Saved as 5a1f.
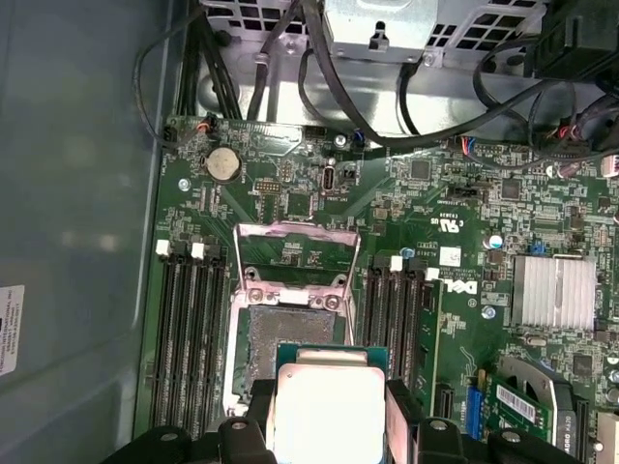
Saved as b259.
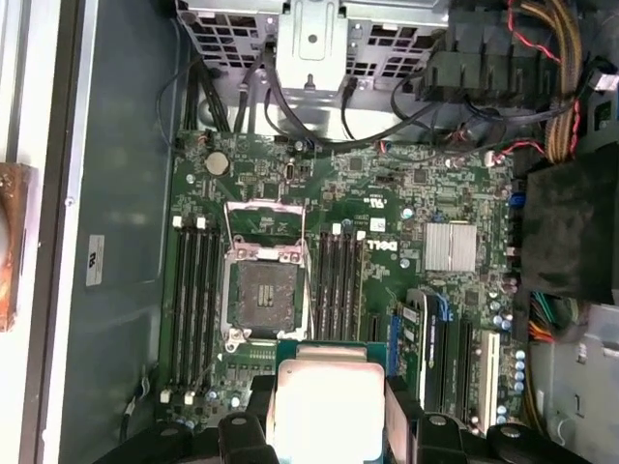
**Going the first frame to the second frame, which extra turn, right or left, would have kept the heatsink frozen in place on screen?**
Left.

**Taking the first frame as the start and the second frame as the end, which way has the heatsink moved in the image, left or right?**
Left.

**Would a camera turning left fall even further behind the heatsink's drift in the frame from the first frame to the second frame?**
No.

